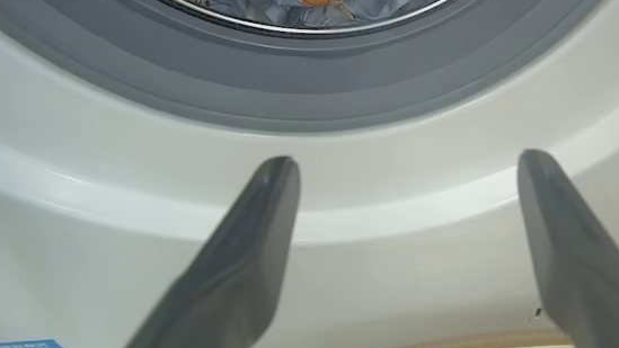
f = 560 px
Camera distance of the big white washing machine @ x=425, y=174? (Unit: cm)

approximately 32.2cm

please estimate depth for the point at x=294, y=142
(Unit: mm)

approximately 308mm

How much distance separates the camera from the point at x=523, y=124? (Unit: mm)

approximately 289mm

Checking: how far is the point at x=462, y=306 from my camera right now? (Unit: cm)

approximately 42.1cm

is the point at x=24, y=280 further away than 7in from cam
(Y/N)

Y

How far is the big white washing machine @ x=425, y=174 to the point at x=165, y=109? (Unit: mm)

approximately 146mm

